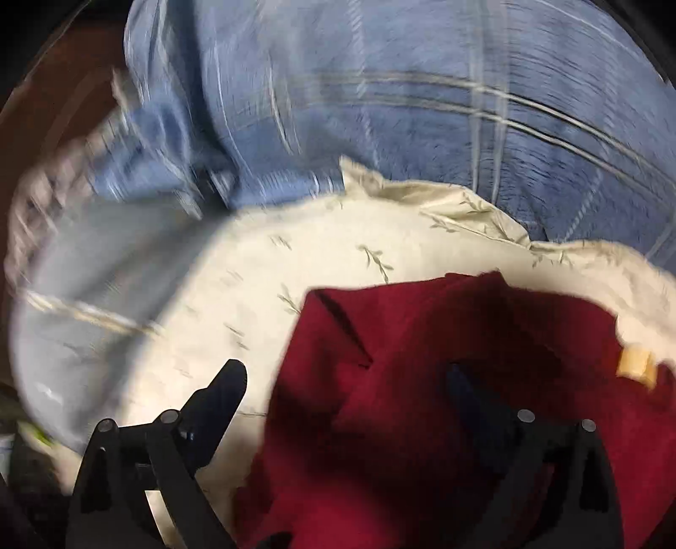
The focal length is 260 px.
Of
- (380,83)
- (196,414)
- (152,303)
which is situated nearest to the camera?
(196,414)

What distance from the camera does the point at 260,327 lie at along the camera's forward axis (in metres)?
0.156

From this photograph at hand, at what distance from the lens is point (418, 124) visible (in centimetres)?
12.1

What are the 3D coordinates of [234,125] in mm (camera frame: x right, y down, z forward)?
(-98, -148, 189)

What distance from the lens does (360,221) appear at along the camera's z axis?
0.527ft

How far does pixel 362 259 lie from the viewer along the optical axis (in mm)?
151

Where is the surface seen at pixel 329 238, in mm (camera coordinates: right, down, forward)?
(-8, -31, 164)

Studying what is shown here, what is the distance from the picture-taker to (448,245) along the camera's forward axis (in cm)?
13.6

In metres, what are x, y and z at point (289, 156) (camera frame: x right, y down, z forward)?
(-0.042, -0.106, 0.188)

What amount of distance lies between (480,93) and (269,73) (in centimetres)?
14.8

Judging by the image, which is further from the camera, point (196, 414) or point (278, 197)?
point (278, 197)

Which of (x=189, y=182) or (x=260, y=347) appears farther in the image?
(x=189, y=182)

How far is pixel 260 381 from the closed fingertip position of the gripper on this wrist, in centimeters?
5.4

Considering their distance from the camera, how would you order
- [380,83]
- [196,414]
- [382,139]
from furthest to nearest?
[382,139]
[380,83]
[196,414]

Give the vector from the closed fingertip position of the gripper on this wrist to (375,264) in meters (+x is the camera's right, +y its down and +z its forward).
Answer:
(0.018, -0.049, 0.018)

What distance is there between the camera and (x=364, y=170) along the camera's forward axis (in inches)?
6.30

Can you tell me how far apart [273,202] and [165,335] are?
0.155 m

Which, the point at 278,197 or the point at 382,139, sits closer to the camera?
the point at 382,139

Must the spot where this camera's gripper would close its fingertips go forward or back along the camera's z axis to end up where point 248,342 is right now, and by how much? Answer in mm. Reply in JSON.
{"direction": "forward", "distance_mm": 24}

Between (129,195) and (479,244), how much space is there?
32.3 cm

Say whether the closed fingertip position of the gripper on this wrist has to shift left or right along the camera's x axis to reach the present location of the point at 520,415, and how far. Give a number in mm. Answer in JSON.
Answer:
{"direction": "right", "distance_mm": 53}

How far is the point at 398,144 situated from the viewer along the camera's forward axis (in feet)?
0.450

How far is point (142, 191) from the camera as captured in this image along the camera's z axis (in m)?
0.202

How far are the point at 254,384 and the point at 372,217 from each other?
0.125m

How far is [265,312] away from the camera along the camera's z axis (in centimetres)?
15.9

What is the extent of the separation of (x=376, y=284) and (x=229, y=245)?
5.49 inches

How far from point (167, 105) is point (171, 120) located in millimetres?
19
